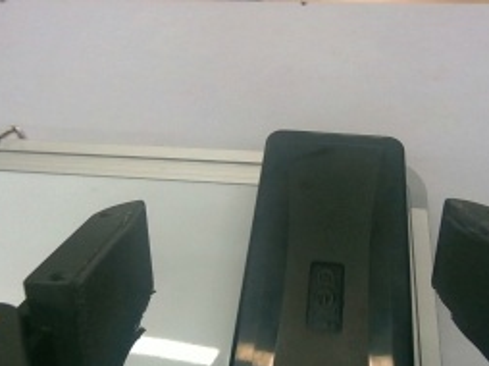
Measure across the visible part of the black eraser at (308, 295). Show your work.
Actual size ≈ 4.9 cm
Edges: (241, 296), (411, 295)
Size in the image = √((411 − 241)² + (296 − 295)²) = 170 px
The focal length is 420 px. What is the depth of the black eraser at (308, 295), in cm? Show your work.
Distance = focal length × actual size / size in the image = 420 × 4.9 / 170 = 12.1 cm
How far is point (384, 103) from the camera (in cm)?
21.3
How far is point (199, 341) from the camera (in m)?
0.15
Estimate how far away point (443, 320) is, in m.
0.15
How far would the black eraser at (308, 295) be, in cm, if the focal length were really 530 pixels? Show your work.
Distance = focal length × actual size / size in the image = 530 × 4.9 / 170 = 15.3 cm
